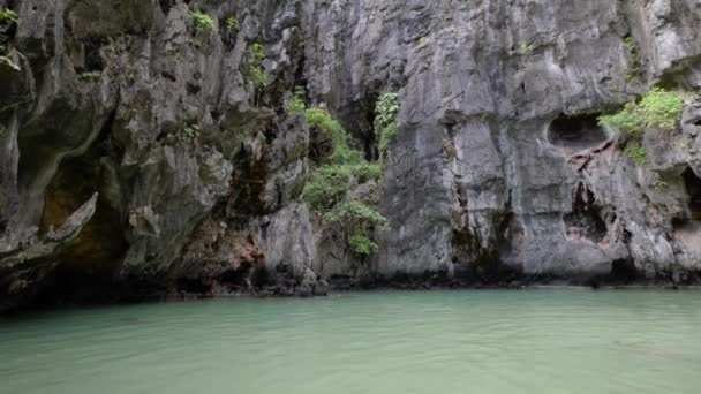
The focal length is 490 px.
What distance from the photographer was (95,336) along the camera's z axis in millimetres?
6145

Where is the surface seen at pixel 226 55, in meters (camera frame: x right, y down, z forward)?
(-3.35, -3.81, 13.28)

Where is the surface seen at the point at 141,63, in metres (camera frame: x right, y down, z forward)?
(-4.45, -2.83, 10.45)

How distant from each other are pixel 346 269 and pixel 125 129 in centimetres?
1103

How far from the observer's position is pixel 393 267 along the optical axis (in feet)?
63.0

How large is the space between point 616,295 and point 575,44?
10.7m

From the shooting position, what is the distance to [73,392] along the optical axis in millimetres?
3496

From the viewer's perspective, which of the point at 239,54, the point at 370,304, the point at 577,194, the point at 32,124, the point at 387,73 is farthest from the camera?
the point at 387,73

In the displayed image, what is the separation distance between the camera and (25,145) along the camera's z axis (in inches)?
319

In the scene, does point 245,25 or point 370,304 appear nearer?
point 370,304

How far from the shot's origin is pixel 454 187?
19.2 m

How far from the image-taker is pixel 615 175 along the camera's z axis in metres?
17.2

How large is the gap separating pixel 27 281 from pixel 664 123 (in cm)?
1697

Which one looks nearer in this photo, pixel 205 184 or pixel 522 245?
pixel 205 184

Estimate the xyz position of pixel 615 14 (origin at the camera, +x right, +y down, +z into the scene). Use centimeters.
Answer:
(985, -680, 1831)

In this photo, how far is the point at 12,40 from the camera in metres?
6.76

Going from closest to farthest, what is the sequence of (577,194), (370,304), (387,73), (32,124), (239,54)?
(32,124) < (370,304) < (239,54) < (577,194) < (387,73)

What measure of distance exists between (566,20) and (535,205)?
24.4ft

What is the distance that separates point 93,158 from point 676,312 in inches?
438

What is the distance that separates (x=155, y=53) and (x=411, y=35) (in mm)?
13998

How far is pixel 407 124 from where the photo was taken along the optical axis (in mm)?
20562

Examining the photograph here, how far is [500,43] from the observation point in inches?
802
